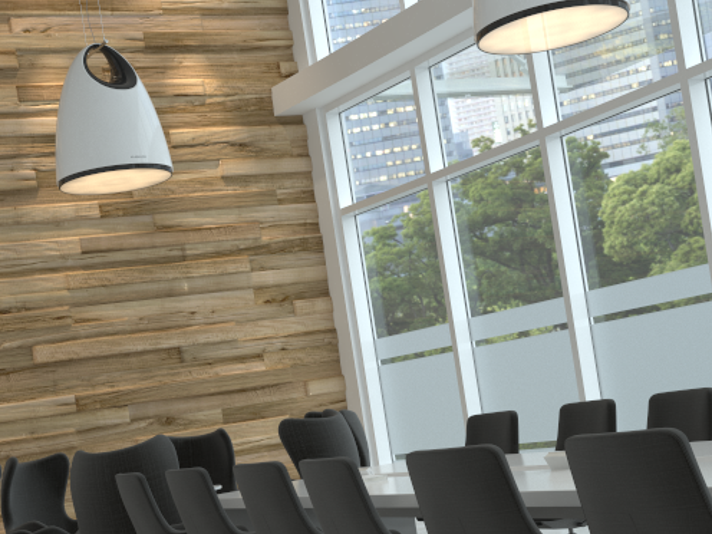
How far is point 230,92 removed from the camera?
13.4 m

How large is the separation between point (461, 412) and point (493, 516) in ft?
27.5

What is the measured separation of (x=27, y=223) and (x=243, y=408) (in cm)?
282

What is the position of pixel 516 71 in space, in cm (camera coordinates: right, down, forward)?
(138, -168, 1136)

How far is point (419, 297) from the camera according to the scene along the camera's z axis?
12.7 meters

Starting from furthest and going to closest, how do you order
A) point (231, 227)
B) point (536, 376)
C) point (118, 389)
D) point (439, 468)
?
point (231, 227), point (118, 389), point (536, 376), point (439, 468)

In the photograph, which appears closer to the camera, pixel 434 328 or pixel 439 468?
pixel 439 468

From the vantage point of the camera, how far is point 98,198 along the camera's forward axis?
1256 centimetres

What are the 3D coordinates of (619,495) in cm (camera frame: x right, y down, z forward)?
(72, 63, 349)

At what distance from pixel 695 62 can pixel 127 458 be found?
198 inches

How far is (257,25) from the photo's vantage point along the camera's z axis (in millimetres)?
13698

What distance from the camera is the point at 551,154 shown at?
1087cm

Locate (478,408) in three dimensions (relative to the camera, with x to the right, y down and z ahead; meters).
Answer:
(1.16, 1.34, 12.00)

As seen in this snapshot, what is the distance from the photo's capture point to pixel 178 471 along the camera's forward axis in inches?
239

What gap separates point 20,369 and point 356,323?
3.50 meters

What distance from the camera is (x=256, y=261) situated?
13.2 m

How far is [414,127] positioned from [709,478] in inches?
343

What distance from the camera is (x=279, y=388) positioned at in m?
13.1

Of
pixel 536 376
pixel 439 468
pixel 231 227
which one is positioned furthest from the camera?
pixel 231 227

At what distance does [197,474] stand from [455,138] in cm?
673

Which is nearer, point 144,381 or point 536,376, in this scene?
point 536,376

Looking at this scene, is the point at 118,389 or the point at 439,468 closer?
the point at 439,468

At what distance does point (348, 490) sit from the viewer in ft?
15.1
